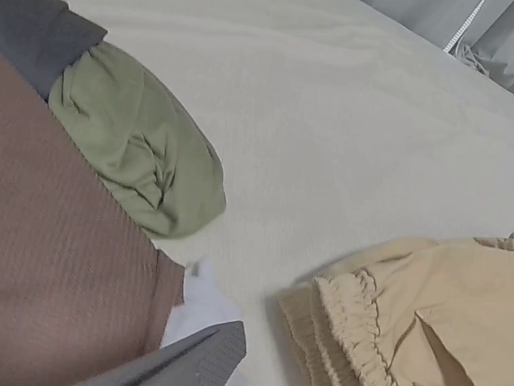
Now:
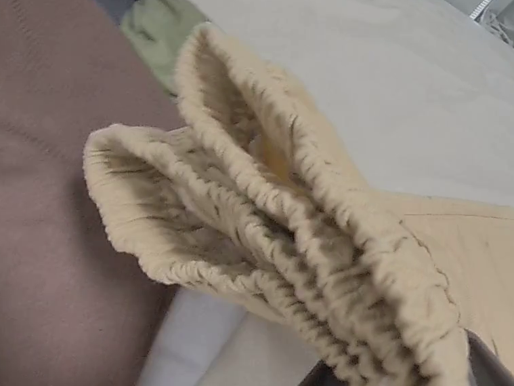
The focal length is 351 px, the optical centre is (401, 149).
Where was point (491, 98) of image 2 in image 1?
[474, 136]
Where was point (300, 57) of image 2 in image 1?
[265, 114]
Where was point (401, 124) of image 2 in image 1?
[382, 181]
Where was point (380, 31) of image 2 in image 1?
[354, 75]
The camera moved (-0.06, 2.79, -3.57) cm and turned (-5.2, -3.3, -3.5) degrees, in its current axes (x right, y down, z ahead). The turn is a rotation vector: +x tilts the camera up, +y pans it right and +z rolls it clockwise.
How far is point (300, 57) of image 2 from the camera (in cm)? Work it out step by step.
Match in image 1: (265, 114)
Lens distortion: too large to triangulate
Depth by eye ~ 36.0 cm
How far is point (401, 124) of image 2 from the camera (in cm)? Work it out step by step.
Match in image 1: (382, 181)
Lens distortion: small
With the camera's turn undone = (382, 181) rotated by (5.2, 3.3, 3.5) degrees = (401, 148)
Disparity in y = 148 - 124 = 24 px
Pixels from centre = 148 - 149 = -1 px
Depth = (focal length * move down - pixels from centre * move ahead) / disparity = (351 * 2.79 - (-1) * (-3.57)) / 24 = (979.29 - 3.57) / 24 = 975.72 / 24 = 40.7 cm
